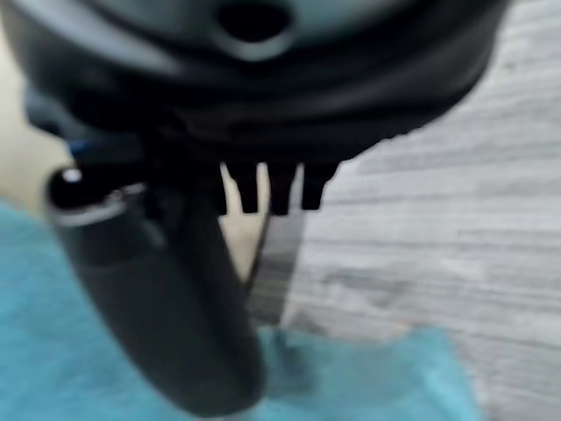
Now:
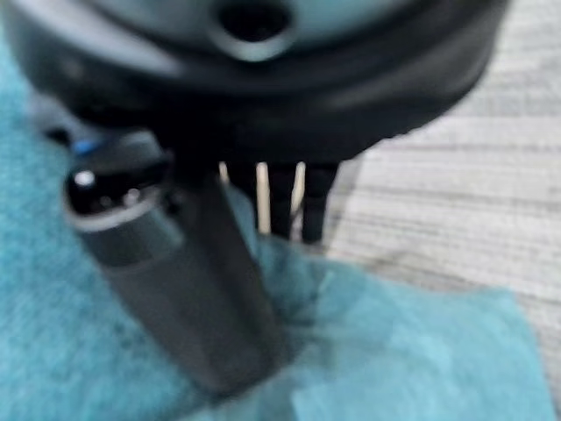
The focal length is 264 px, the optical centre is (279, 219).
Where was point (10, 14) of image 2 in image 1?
on the gripper
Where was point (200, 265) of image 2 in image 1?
on the gripper
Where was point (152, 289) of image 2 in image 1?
on the gripper
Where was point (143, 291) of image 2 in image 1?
on the gripper
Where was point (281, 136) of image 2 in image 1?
on the gripper
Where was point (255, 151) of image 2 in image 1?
on the gripper
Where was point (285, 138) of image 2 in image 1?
on the gripper
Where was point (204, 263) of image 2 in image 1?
on the gripper
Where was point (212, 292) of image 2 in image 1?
on the gripper
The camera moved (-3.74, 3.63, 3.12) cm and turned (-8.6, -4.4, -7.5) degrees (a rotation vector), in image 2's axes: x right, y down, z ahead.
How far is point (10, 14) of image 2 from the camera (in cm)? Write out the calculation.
In image 1: it moves with the camera, so can't triangulate
Depth by eye ≈ 4.3 cm
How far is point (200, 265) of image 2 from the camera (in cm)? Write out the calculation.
In image 1: it moves with the camera, so can't triangulate
Depth by eye ≈ 6.3 cm
